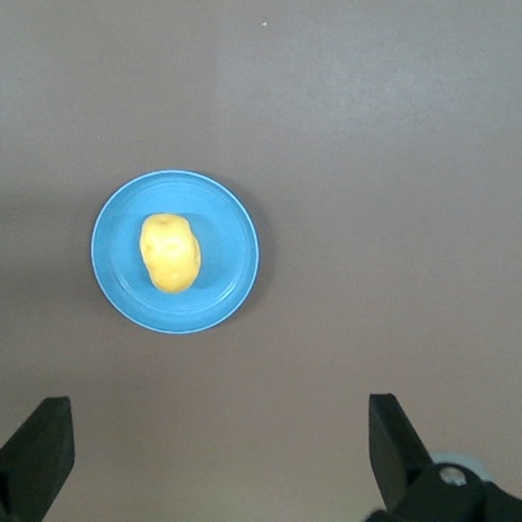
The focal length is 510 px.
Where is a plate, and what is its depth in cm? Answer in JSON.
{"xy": [215, 212], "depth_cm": 60.1}
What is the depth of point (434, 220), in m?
0.604
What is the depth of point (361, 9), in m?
0.563
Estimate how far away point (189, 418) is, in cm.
66.1
